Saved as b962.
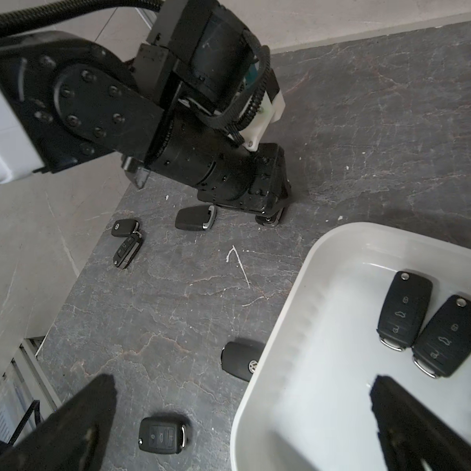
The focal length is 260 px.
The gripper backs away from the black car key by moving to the left.
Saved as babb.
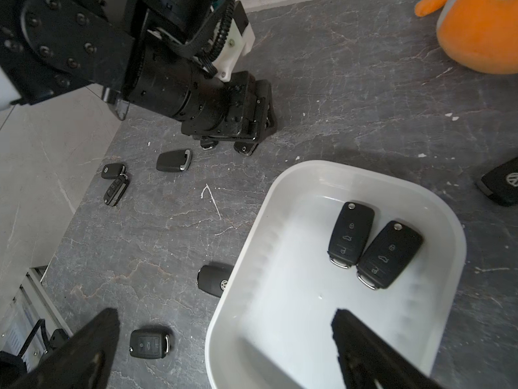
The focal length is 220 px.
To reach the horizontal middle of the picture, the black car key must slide left.
